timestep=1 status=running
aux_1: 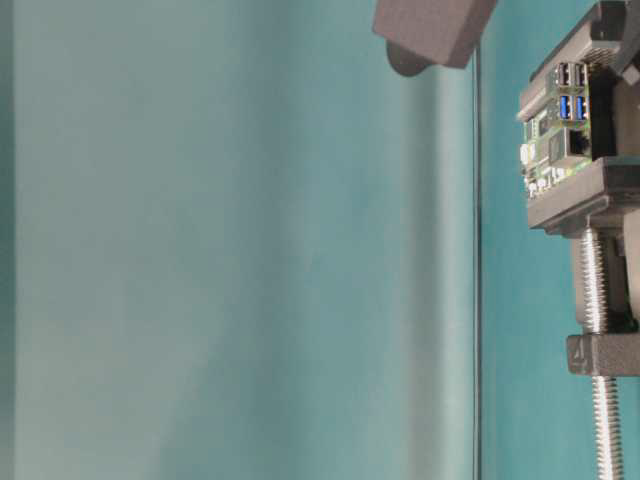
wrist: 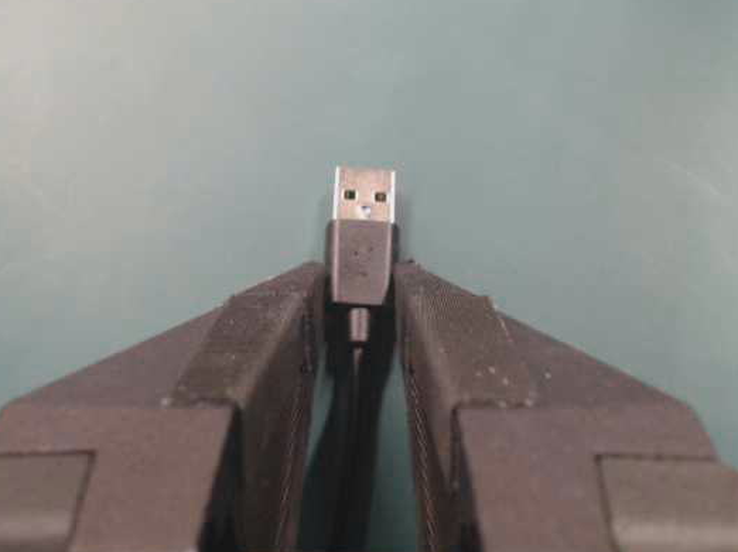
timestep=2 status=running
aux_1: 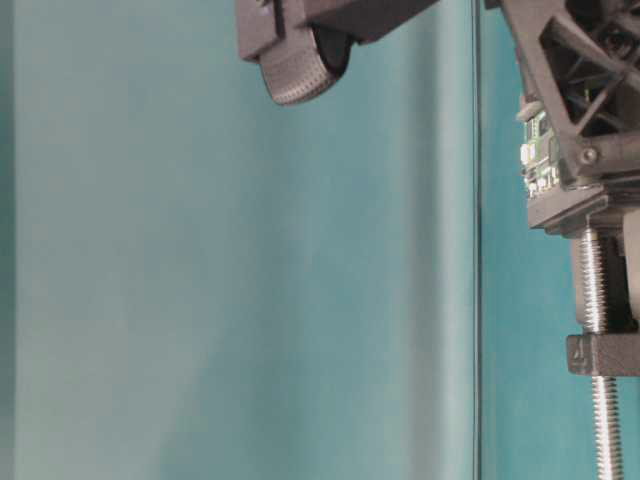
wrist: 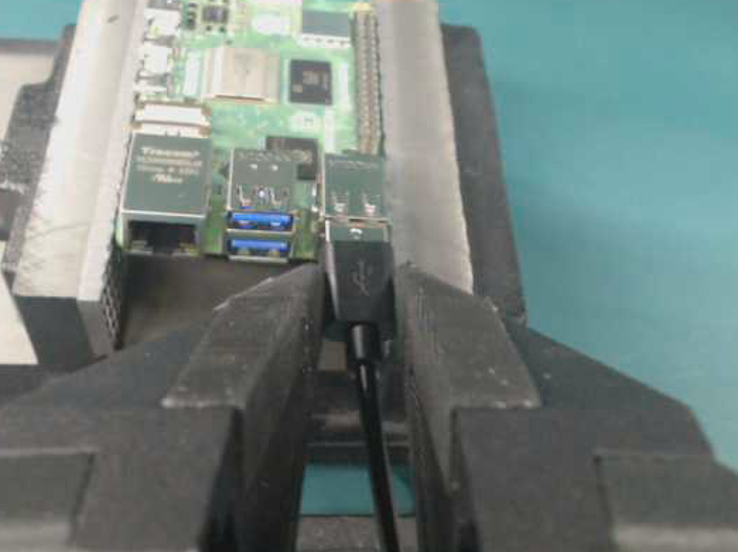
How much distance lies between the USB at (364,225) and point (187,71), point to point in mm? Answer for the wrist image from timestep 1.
approx. 50 millimetres
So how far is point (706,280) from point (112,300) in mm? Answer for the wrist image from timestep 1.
approx. 105 millimetres
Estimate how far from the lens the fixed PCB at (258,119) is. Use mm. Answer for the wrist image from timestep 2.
approx. 170 millimetres
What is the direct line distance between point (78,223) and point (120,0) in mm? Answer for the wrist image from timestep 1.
approx. 51 millimetres
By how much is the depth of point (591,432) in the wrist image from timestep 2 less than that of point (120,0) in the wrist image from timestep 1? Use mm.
103 millimetres
